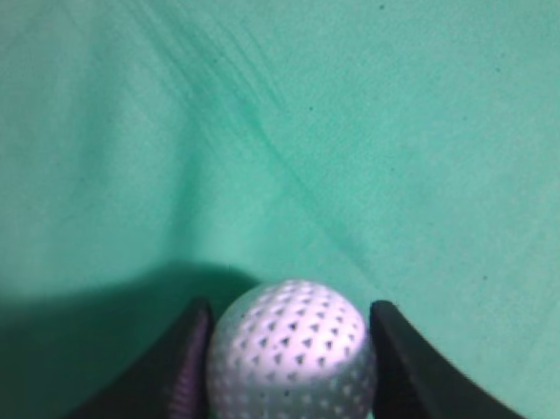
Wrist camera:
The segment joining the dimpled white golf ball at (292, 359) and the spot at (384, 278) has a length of 0.048 m.
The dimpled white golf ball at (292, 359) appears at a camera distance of 0.099 m.
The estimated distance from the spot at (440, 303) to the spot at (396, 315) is 0.036 m.
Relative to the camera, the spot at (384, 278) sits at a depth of 0.136 m.
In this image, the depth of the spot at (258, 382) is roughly 0.099 m.
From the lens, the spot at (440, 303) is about 0.134 m away.
